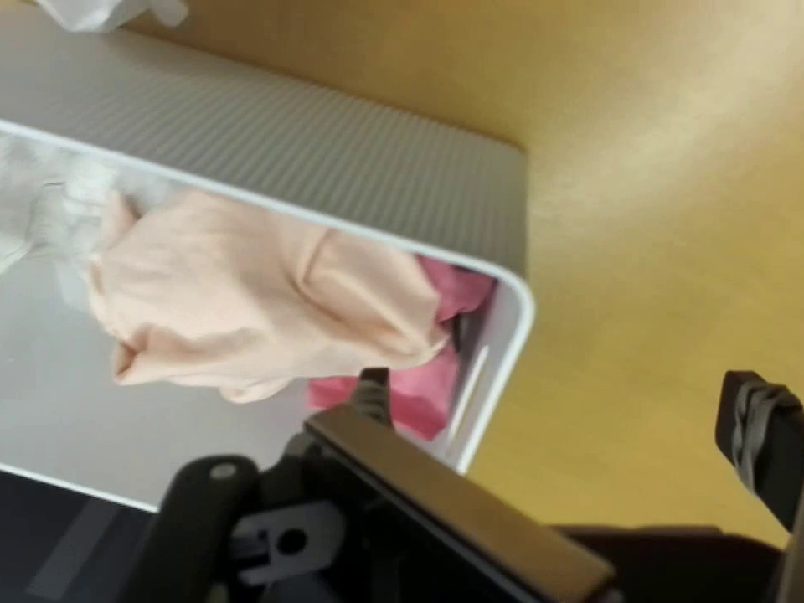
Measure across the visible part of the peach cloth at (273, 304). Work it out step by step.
Real size: about 24.1 cm
Edges: (89, 276), (444, 331)
Size in pixels = sqrt((444 - 89)^2 + (331 - 276)^2) = 359 px
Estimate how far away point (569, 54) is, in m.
0.37
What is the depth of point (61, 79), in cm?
31.4
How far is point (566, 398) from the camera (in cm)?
54.0
